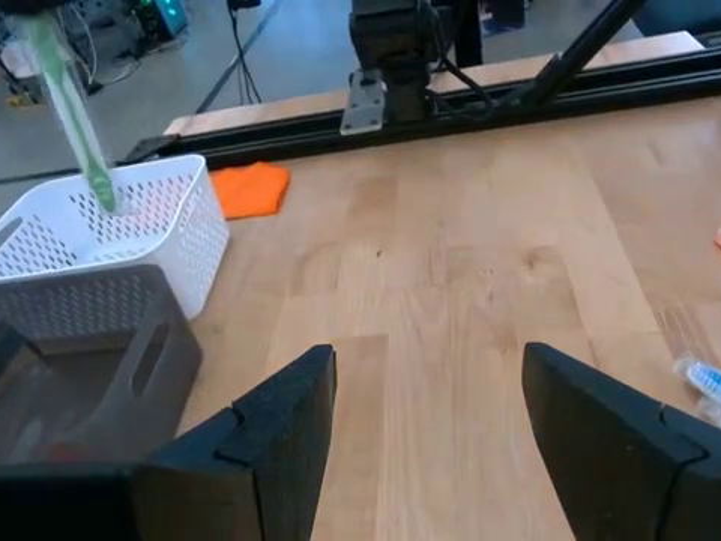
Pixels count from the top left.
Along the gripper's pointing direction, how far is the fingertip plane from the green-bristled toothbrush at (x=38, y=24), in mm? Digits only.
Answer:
184
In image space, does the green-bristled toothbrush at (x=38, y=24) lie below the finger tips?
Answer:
no
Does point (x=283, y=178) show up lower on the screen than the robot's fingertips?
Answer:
no
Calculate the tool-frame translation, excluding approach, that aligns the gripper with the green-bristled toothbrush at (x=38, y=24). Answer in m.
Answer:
left: 0.190, up: 0.093
